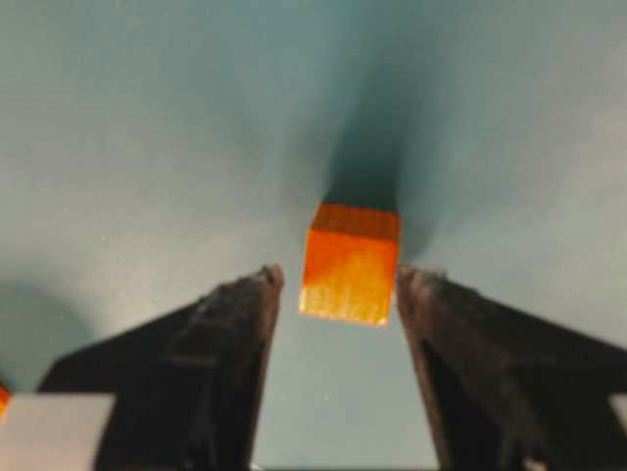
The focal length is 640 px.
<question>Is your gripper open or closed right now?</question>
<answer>The gripper is open.</answer>
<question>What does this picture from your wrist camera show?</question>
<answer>It shows an orange block on a plain grey-blue surface, seen from above near the tips of two dark gripper fingers.</answer>
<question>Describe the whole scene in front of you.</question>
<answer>Two dark gripper fingers reach in from the bottom of the view, with an orange block near their tips. The block rests on a plain grey-blue surface and a shadow falls behind it. Part of another orange object shows at the lower left edge, next to a dark shadow.</answer>
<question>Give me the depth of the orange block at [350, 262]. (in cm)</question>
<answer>14.5</answer>
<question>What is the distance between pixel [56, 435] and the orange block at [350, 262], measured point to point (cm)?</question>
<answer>8.3</answer>
